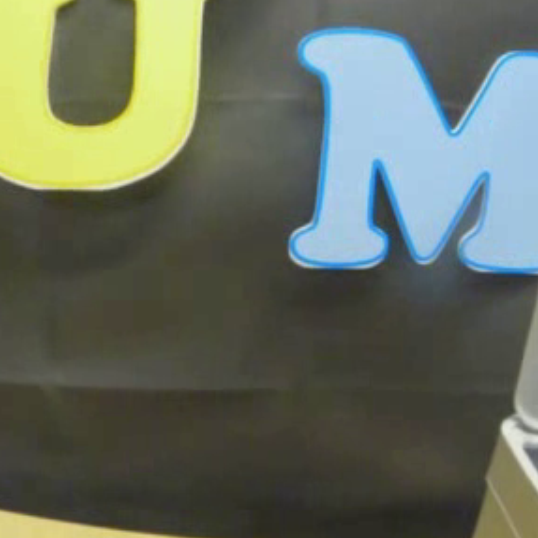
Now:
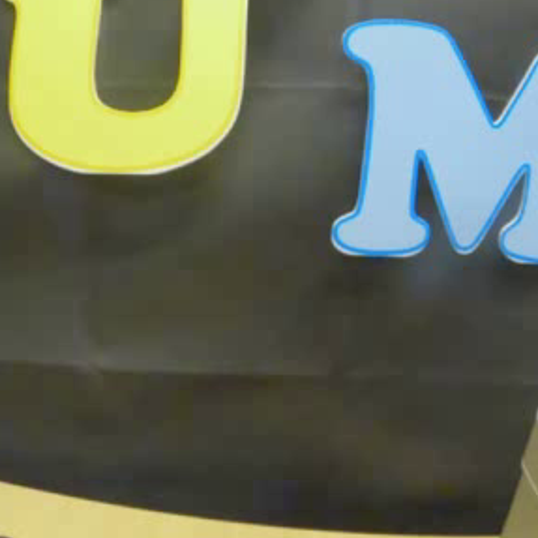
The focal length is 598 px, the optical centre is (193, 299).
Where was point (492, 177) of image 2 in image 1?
[451, 186]
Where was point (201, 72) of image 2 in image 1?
[155, 85]
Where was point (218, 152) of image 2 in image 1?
[173, 166]
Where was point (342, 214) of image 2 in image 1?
[299, 226]
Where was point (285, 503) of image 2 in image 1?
[249, 520]
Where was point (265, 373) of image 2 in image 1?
[224, 389]
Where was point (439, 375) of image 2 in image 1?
[402, 386]
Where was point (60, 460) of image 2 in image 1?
[22, 479]
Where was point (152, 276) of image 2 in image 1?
[108, 292]
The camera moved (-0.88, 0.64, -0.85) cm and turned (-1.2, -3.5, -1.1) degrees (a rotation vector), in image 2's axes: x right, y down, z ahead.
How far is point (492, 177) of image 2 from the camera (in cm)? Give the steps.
Same point in image 1: (451, 186)
Lens distortion: too large to triangulate
Depth ≈ 65.0 cm
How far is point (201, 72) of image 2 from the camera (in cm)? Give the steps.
Same point in image 1: (155, 85)
Lens distortion: too large to triangulate
Depth ≈ 67.9 cm
